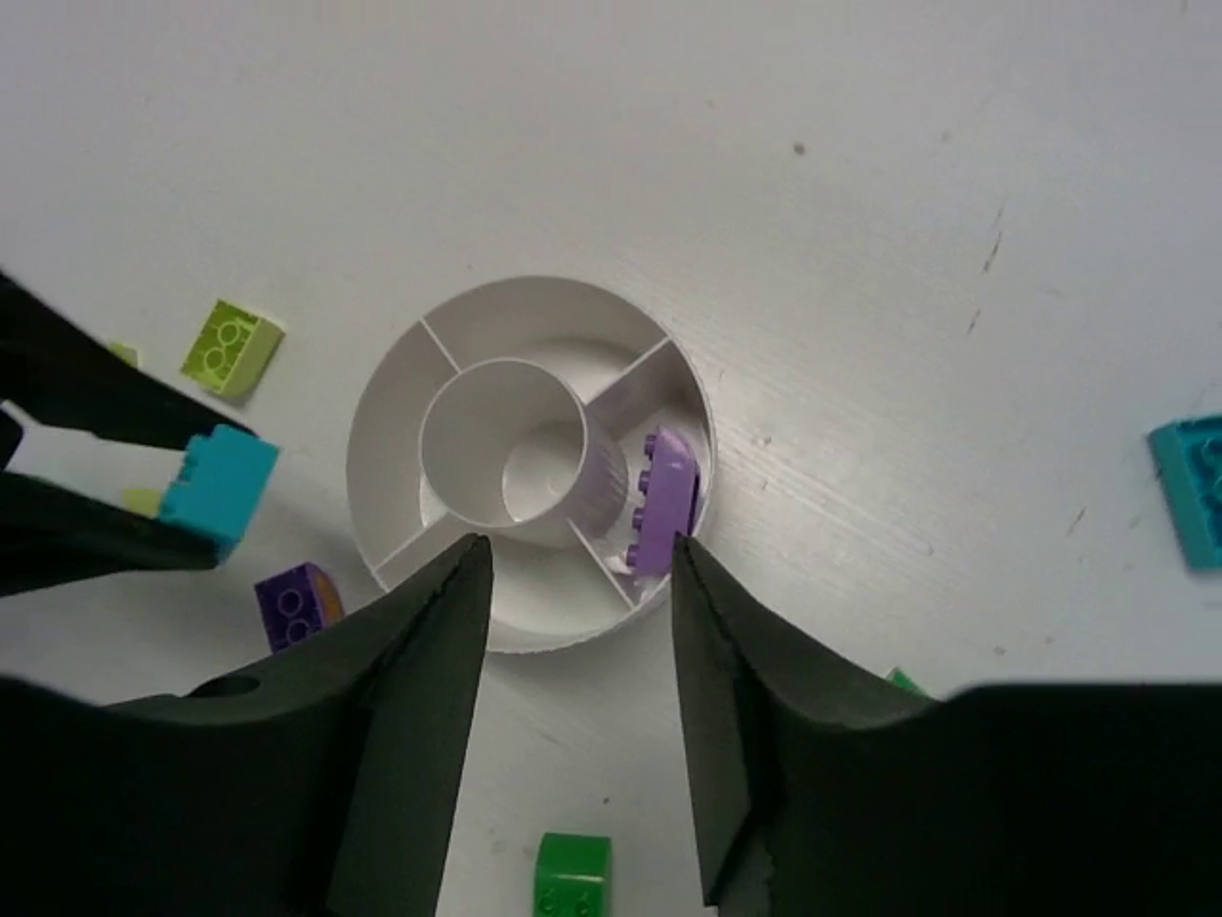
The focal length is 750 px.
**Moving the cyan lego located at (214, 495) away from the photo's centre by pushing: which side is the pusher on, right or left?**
right

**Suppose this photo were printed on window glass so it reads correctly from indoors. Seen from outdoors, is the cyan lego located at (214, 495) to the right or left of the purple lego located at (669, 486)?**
right

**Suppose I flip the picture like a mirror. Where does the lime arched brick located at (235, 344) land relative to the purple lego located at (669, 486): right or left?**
right

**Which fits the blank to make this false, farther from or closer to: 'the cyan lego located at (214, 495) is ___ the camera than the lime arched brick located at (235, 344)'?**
farther from

